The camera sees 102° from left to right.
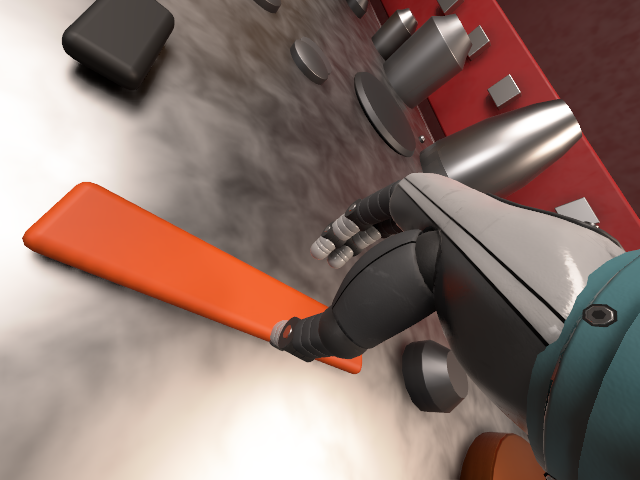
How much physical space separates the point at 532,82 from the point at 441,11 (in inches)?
19.44

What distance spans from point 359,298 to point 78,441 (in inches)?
6.05

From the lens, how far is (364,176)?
44.5cm

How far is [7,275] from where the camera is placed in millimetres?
129

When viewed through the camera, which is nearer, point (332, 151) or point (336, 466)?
point (336, 466)

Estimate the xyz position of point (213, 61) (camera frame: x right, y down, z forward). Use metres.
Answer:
(-0.120, -0.202, 0.294)

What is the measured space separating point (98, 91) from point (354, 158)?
0.338m

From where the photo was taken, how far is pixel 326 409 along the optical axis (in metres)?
0.222

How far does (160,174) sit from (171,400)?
0.157 meters

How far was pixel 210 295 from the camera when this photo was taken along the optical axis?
17.6 centimetres

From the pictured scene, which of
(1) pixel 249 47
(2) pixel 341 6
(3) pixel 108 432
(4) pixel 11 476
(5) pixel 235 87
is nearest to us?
(4) pixel 11 476

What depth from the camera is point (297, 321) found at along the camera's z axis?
0.421ft

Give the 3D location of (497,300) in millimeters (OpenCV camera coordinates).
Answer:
(37, 13, 55)

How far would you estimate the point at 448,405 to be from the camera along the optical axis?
0.947ft

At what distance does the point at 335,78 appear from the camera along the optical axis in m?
0.526

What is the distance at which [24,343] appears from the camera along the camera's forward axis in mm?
124

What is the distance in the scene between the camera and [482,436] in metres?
0.369

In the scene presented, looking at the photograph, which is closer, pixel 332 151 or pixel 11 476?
pixel 11 476

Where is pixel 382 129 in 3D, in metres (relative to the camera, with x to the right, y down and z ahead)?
(0.134, -0.237, 0.558)

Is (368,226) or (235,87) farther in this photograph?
(235,87)

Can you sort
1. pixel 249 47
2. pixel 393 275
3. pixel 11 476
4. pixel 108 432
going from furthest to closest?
pixel 249 47 → pixel 108 432 → pixel 11 476 → pixel 393 275

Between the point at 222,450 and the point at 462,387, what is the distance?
0.870 feet

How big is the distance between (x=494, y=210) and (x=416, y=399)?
304mm
